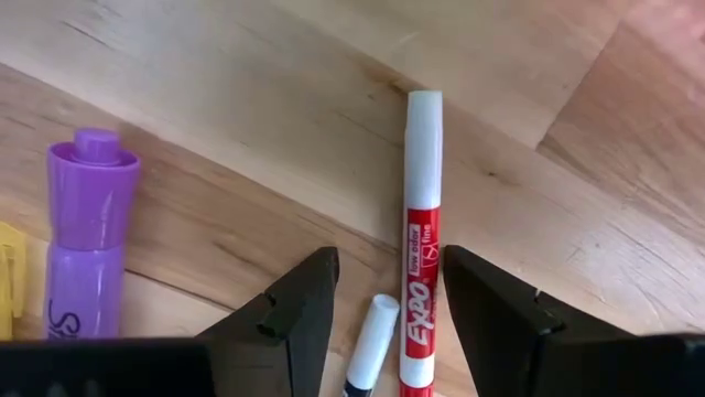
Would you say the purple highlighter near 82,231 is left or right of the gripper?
left
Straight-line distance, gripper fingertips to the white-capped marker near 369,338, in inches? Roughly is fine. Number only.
1
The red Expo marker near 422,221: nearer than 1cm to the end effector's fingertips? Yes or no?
No
